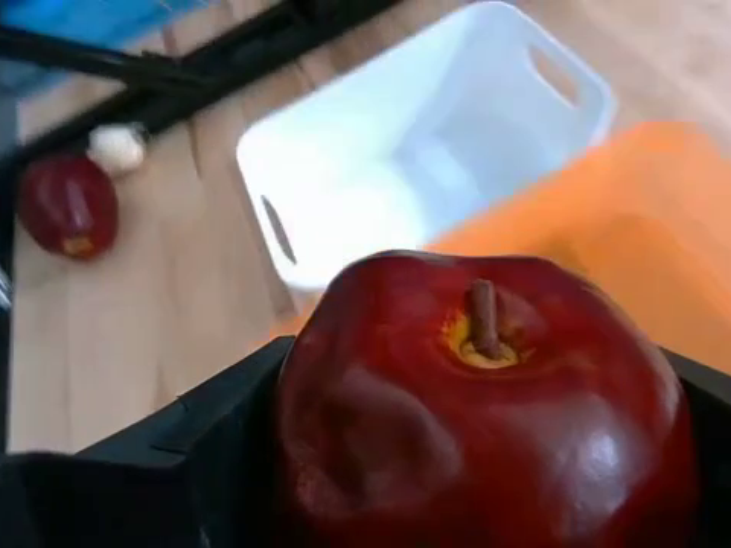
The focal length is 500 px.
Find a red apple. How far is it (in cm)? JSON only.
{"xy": [485, 419], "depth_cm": 6.2}
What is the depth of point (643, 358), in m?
0.07
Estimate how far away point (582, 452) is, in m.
0.06
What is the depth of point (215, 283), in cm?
36.7
